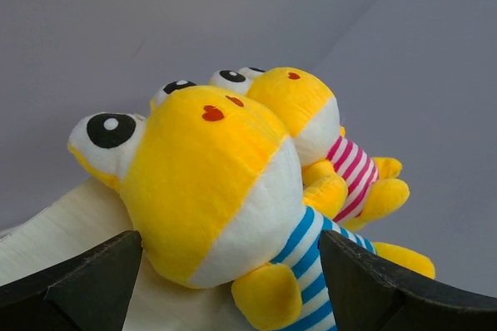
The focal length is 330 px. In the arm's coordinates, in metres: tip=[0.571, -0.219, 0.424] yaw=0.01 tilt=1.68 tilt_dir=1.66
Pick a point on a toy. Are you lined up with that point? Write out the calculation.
Toy: pixel (205, 177)
Spot straight below the gripper: (229, 233)
Gap right in the image ~ -0.022 m
Gap up in the image ~ 0.012 m
Image right, in the arm's axes = (cos(yaw), sin(yaw)) = (cos(0.01), sin(0.01)) = (1.000, 0.010)
Image up, in the arm's axes = (-sin(yaw), cos(yaw)) = (-0.010, 1.000)
Move = gap right * image right + gap up * image up = -0.022 * (1.000, 0.010) + 0.012 * (-0.010, 1.000) = (-0.022, 0.012) m
New position = tip + move = (0.571, -0.219) + (-0.022, 0.012) = (0.549, -0.207) m
Distance to move = sqrt((-0.022)**2 + 0.012**2) = 0.025 m
Lined up (within 0.02 m)? 0.025 >= 0.02, so no
